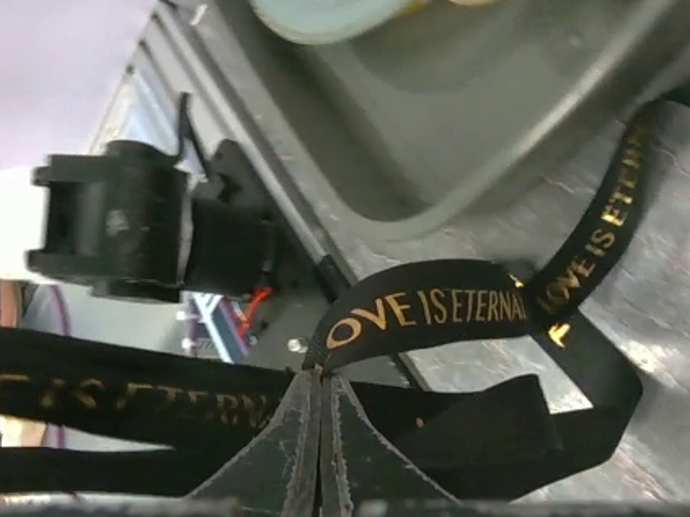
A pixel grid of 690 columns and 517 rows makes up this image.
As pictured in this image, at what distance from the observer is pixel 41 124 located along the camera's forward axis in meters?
0.653

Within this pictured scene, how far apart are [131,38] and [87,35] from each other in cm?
4.2

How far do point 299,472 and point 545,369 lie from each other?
232mm

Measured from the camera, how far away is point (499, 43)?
33.6 cm

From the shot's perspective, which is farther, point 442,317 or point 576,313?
point 576,313

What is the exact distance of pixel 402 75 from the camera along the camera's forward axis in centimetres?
38.0

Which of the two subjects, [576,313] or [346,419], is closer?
[346,419]

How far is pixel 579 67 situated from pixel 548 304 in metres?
0.112

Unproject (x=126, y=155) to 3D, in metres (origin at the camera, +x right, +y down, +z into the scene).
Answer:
(-0.119, -0.056, 0.348)

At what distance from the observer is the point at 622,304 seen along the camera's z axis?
275 mm

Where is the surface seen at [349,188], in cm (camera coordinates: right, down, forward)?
(0.2, -3.6, 33.1)

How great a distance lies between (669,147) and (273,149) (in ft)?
0.907

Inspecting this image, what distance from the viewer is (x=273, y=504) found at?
0.074m

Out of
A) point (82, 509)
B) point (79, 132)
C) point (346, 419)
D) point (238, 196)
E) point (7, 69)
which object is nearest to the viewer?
point (82, 509)

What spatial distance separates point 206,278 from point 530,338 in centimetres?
19.8

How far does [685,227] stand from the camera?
262 millimetres

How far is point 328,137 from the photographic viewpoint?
36.7 cm

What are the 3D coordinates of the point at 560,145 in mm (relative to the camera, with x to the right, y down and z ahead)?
(91, -47, 275)

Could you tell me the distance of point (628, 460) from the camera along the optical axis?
0.864 feet

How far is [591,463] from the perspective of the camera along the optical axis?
0.239m

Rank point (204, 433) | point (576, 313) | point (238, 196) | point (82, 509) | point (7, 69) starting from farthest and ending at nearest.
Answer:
point (7, 69), point (238, 196), point (576, 313), point (204, 433), point (82, 509)

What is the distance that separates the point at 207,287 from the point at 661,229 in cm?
25.8

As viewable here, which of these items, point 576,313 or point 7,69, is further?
point 7,69
